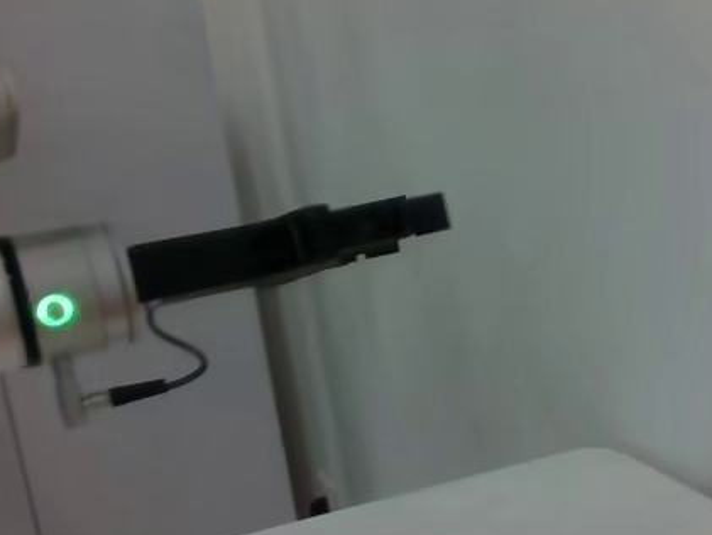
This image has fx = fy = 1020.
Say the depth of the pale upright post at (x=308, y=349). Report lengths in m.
1.491 metres
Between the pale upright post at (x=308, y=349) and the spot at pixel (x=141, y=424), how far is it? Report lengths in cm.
25.9 centimetres
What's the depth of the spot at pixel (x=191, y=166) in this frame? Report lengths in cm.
139.4 centimetres
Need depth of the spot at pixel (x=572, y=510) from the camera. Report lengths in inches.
26.3 inches
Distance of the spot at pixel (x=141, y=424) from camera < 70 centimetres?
nope
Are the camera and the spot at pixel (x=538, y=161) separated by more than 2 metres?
nope
